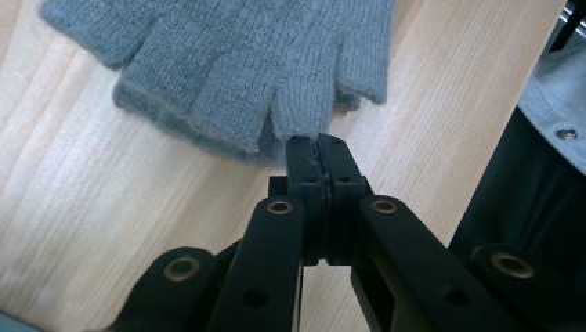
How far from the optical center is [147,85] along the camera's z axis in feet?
0.42

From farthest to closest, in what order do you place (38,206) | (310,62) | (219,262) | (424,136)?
(424,136) > (38,206) > (310,62) > (219,262)

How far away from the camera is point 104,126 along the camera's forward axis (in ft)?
0.48

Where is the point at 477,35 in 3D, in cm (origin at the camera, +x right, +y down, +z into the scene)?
(11.1, -7.9, 17.9)

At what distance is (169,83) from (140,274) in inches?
3.61

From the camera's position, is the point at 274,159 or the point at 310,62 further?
the point at 274,159

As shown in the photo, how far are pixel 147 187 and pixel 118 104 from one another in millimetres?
43

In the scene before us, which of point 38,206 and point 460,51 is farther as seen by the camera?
point 460,51

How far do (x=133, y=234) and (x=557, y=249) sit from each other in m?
0.25

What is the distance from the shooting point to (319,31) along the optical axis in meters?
0.13

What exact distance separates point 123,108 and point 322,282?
0.441 ft

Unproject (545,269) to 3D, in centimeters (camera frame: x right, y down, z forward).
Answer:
(4.8, 2.0, 5.7)

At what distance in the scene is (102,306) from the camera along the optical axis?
14.1 cm

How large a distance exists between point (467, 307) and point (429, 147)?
0.454ft

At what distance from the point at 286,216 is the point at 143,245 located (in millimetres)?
106

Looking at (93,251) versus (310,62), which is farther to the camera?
(93,251)

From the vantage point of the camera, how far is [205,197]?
151mm

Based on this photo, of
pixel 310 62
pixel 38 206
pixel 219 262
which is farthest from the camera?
pixel 38 206

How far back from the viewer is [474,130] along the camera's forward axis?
0.18 meters

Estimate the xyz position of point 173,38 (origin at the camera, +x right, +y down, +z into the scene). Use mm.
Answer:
(-53, -56, 131)

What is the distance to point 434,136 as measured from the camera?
17.2 centimetres

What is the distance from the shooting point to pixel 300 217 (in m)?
0.07

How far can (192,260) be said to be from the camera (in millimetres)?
61
